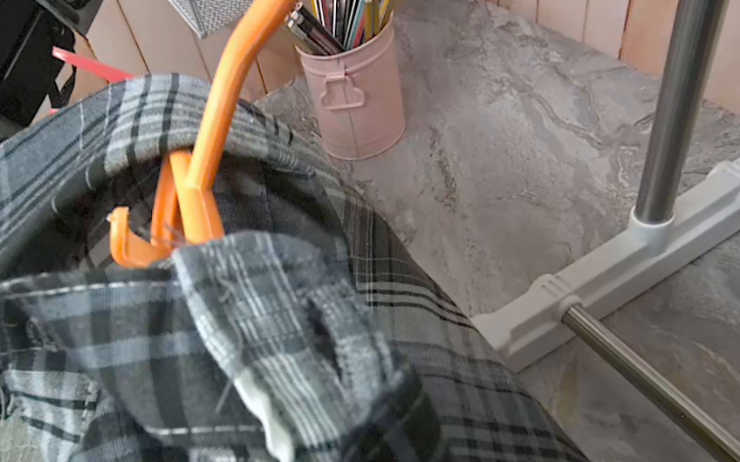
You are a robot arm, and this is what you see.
Need to know if the spot at pixel (387, 94) is further from the camera than the spot at pixel (545, 232). -> yes
how far between the pink pencil cup at (351, 85) and the spot at pixel (697, 207) -> about 30.4 centimetres
Say the depth of the pink pencil cup at (351, 85). -> about 59.6 centimetres
how far away is the spot at pixel (585, 140) from the camera in this shot -> about 60.3 centimetres
Looking at this photo, what's the depth of the spot at pixel (592, 281)? -> about 44.4 centimetres
